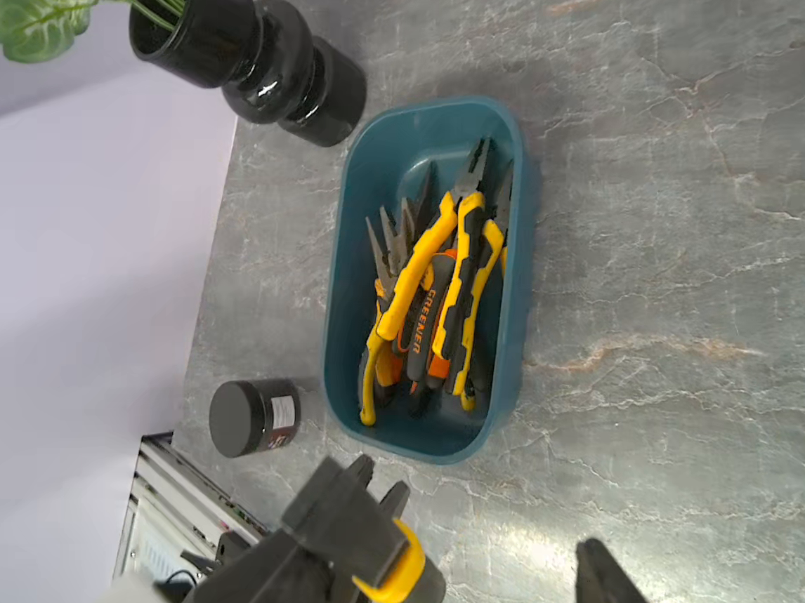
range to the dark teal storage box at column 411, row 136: 39.4 cm
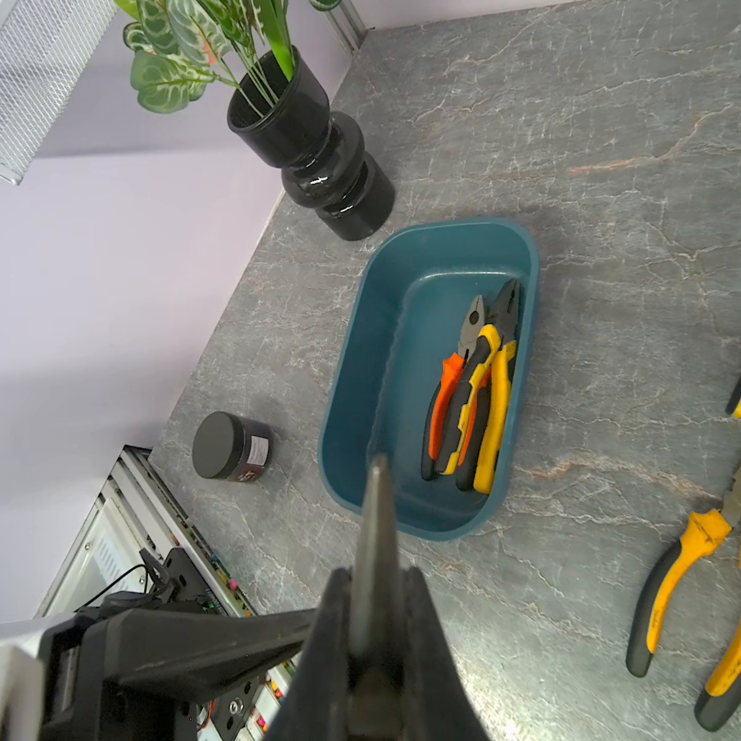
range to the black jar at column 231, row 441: 44.0 cm
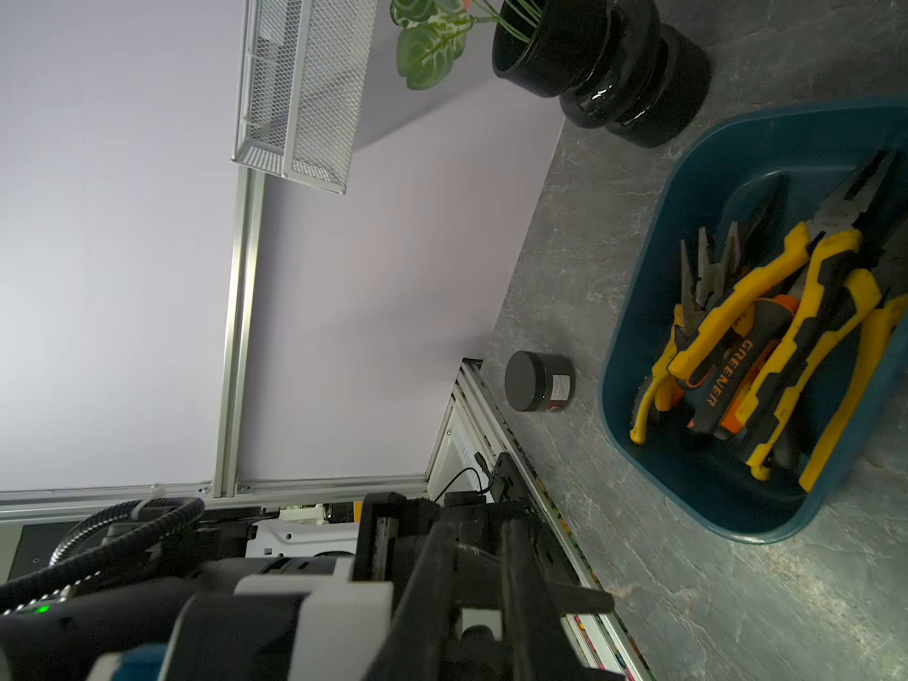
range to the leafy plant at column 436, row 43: 32.7 cm
